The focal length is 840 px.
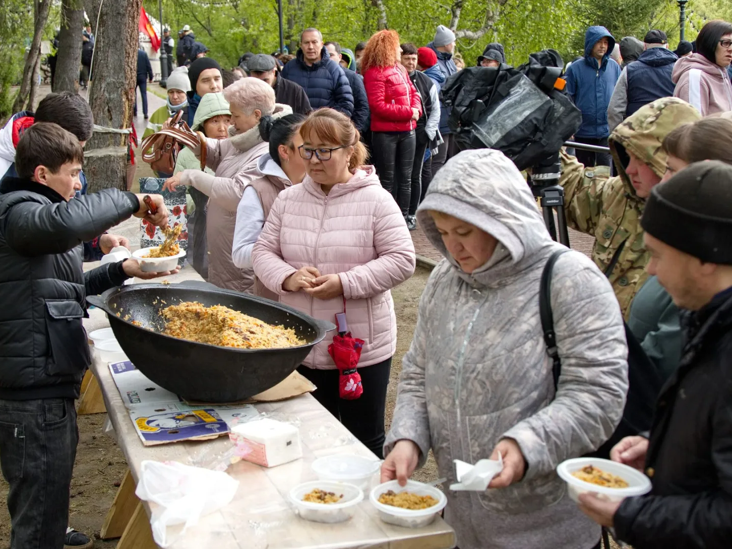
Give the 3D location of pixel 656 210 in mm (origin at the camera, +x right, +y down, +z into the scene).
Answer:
(570, -125, 1651)

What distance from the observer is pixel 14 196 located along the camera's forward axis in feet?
9.52

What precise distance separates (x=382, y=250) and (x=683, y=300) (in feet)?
6.21

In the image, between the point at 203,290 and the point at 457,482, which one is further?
the point at 203,290

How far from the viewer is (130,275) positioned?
348 cm

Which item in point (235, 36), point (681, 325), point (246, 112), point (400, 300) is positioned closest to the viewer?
point (681, 325)

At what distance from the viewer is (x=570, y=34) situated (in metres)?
18.8

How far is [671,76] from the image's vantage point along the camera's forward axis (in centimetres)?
693

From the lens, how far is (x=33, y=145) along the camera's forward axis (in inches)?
119

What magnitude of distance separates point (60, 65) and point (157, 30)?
80.5 ft

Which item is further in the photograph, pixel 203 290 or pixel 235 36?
pixel 235 36

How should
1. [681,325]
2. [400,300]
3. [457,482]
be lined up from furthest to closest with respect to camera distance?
[400,300] → [457,482] → [681,325]

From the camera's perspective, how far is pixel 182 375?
108 inches

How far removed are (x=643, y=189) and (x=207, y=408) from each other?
163 cm

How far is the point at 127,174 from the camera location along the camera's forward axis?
301 inches

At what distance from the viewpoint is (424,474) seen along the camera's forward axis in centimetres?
432

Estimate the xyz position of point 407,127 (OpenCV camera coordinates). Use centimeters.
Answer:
(44, -154, 877)

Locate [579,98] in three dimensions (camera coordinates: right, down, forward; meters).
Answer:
(2.39, -1.97, 9.42)

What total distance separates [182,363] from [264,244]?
1.03 m

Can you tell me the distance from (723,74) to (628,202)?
3937mm

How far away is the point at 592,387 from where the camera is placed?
200cm

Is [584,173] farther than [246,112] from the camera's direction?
No

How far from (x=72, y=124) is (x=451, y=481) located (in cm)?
267
